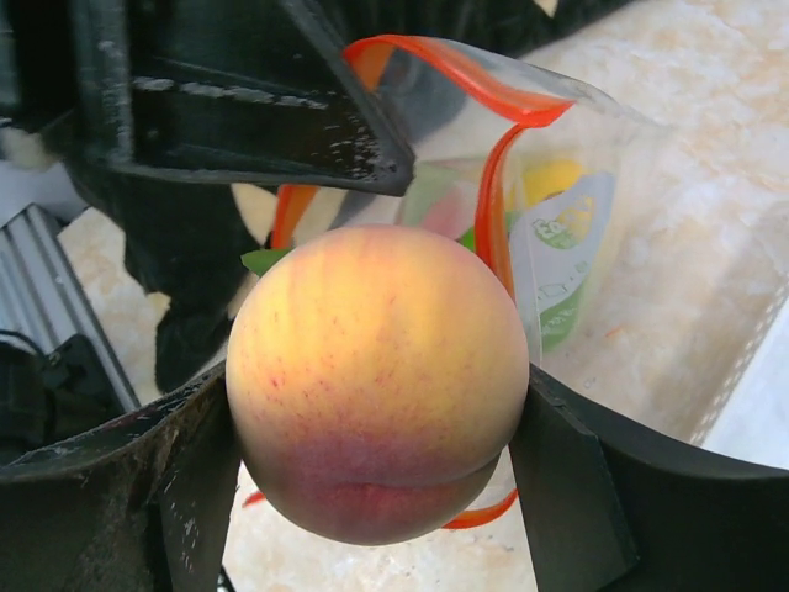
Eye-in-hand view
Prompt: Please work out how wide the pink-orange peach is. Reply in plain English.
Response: Something like 6.6 centimetres.

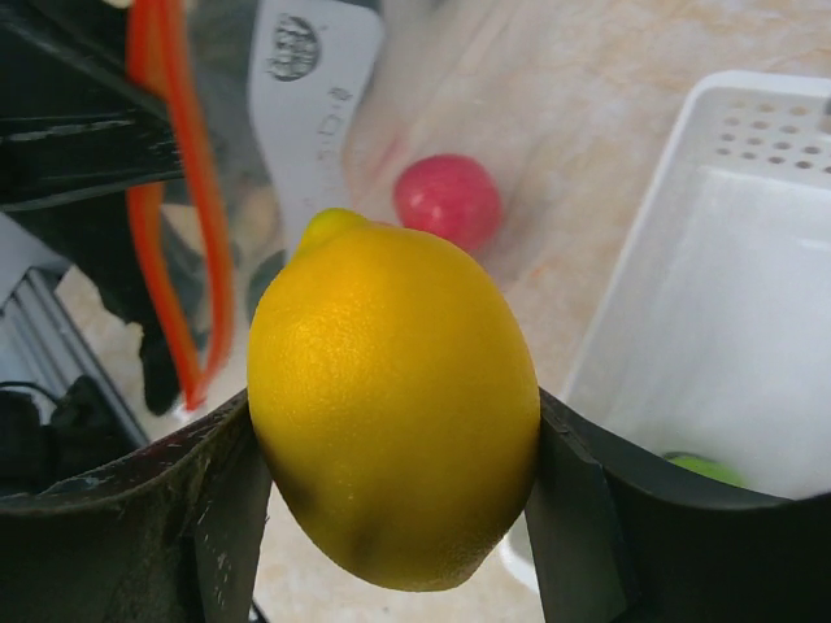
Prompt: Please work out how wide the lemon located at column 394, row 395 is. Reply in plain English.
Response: Something like 6.1 centimetres.

